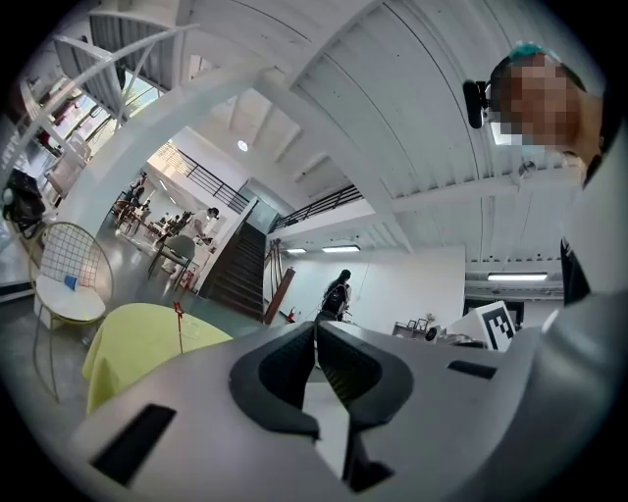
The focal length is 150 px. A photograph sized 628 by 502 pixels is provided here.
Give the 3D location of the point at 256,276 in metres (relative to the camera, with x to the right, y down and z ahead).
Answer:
(-1.494, 0.665, 3.714)

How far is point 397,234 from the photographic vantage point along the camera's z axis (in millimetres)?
2580

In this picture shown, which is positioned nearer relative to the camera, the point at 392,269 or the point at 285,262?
the point at 392,269

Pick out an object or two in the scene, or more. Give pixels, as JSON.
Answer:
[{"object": "stick", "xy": [180, 315]}, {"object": "table", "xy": [136, 343]}]

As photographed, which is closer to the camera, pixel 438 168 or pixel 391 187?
pixel 438 168

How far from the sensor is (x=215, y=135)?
195.47 inches

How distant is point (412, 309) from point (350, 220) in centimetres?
182.3

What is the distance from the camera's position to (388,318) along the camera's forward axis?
7.467ft

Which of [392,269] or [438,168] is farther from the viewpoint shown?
[392,269]

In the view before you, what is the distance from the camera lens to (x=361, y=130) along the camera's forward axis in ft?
4.295

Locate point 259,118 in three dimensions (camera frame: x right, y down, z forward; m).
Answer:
(-2.146, -5.287, 4.522)

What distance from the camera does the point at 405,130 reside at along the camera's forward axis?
1.097 m

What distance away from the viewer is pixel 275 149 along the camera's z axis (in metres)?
5.904

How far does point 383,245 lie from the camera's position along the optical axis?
10.276 feet

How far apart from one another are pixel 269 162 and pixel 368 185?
21.594 ft

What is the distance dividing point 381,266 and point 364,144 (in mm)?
2329

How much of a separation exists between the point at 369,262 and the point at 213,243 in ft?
10.680

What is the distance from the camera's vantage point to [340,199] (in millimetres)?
3500
